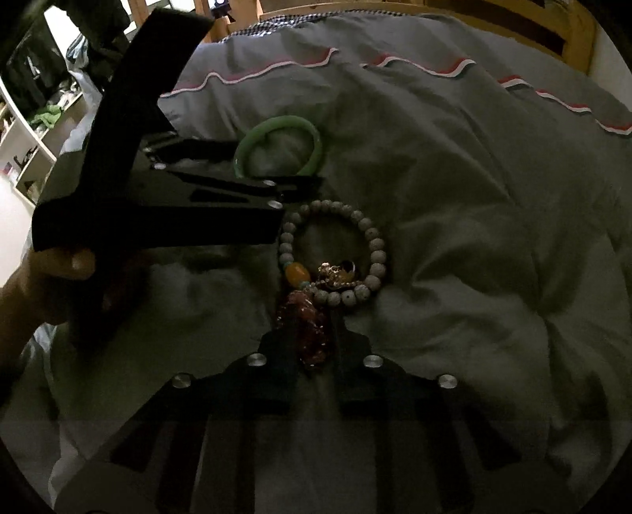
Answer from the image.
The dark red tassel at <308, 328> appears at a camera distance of 11.5 cm.
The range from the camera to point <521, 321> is 8.1 cm.
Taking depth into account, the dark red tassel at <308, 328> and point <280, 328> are 1.4 cm apart.
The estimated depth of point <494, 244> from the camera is 9.9 cm.
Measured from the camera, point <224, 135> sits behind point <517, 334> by 12.2 cm.
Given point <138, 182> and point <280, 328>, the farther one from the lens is point <280, 328>.
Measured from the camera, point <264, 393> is 6.8 cm away.
